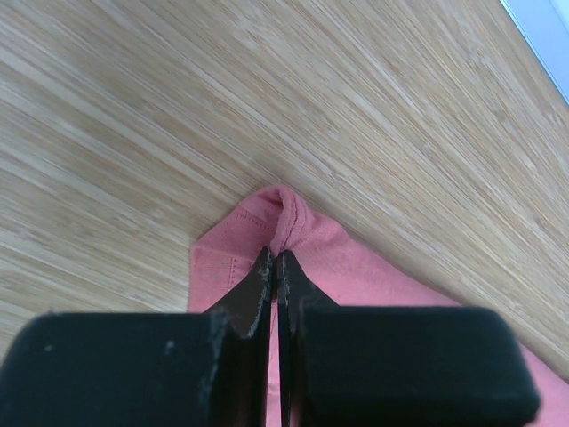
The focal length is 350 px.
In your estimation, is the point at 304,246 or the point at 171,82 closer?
the point at 171,82

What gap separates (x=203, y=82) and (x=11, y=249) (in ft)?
0.329

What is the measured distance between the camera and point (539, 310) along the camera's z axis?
250 millimetres

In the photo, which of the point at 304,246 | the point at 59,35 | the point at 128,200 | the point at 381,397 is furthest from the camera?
the point at 304,246

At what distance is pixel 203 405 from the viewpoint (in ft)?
0.102

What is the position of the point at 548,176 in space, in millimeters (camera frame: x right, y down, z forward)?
(159, -23, 208)

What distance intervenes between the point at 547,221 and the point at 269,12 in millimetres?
211

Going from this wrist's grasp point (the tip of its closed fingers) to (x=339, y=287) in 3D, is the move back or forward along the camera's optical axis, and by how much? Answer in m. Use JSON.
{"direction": "forward", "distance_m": 0.036}

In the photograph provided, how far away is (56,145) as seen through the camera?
0.422ft

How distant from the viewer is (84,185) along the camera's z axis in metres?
0.136

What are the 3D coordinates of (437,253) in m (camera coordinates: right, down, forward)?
(0.089, 0.022, 0.202)

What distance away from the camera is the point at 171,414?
0.028m

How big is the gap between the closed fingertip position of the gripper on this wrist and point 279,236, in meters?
0.014

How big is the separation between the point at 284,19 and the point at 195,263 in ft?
0.360

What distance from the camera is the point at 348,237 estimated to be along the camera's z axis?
0.579ft

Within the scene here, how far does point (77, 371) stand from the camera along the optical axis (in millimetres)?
30

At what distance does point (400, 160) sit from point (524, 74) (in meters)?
0.080

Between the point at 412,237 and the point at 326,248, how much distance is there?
53 millimetres

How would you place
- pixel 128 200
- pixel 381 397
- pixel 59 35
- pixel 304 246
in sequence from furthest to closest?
pixel 304 246 > pixel 128 200 > pixel 59 35 > pixel 381 397

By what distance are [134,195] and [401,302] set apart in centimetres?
15.3

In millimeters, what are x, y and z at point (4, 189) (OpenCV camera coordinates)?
(-105, -10, 129)

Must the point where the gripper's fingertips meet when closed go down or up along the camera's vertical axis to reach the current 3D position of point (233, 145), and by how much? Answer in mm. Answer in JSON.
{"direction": "up", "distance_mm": 48}

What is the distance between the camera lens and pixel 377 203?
17.8cm

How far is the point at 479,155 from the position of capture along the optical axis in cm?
18.8

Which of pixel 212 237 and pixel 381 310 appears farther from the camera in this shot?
pixel 212 237

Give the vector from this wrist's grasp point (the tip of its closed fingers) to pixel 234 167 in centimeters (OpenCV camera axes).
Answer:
(-1.9, -3.9, 0.1)
